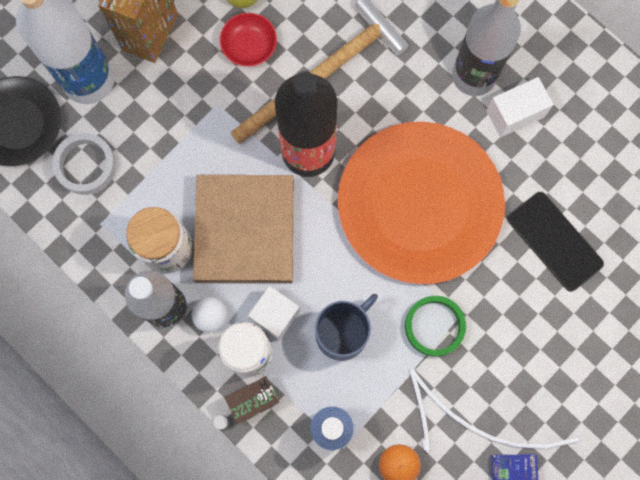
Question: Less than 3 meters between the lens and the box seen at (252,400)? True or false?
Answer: True.

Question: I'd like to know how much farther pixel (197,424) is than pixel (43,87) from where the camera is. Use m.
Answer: ~0.66 meters.

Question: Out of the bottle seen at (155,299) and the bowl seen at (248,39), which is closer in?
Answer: The bottle.

